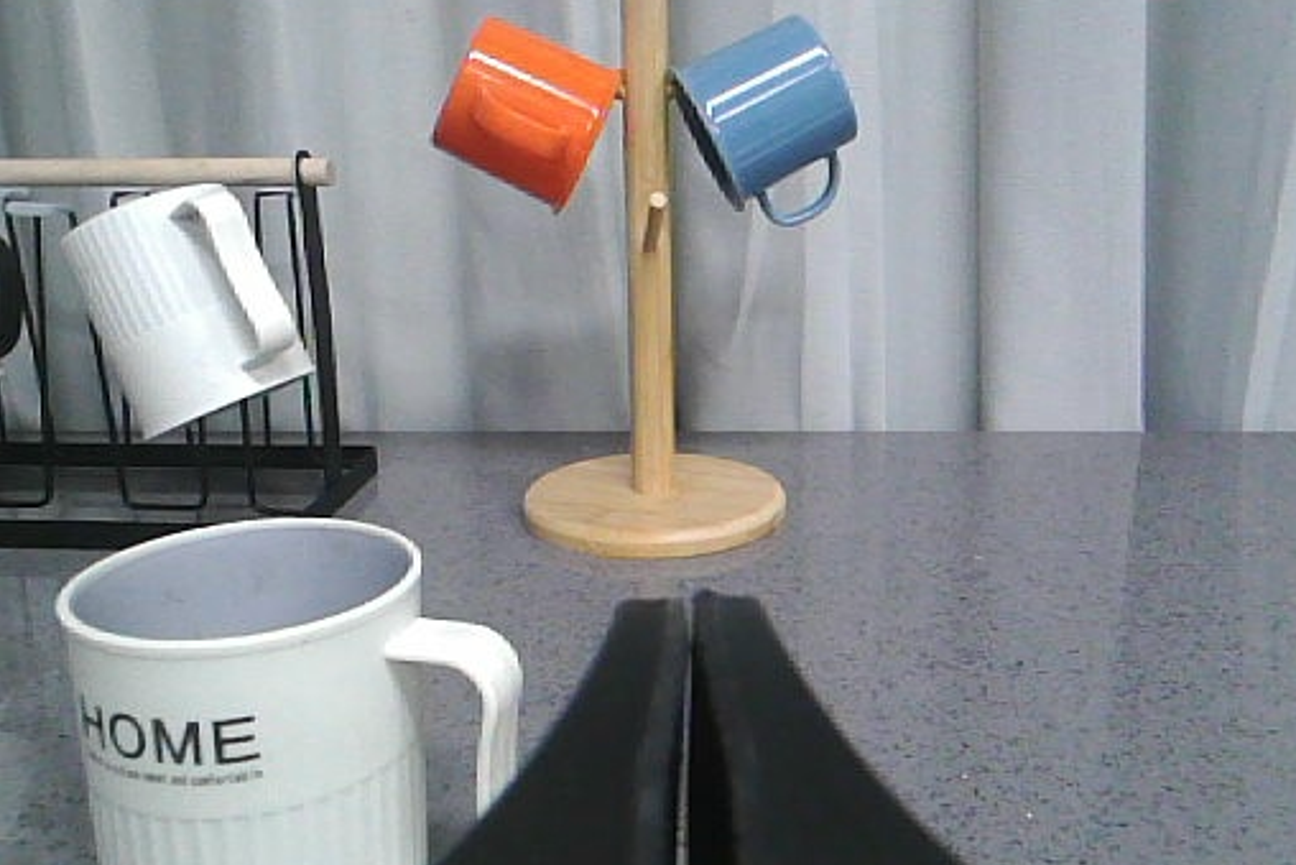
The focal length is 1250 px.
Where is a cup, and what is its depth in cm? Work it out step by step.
Position in the image: (261, 784)
Opposite edges: (90, 792), (518, 722)
Size in pixels = √((518 − 90)² + (792 − 722)²) = 434 px
Real size ≈ 9.6 cm
Distance = focal length × real size ÷ size in pixels = 1250 × 9.6 ÷ 434 = 27.6 cm
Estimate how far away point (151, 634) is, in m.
0.325
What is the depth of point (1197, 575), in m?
0.560
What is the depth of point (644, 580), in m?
0.561
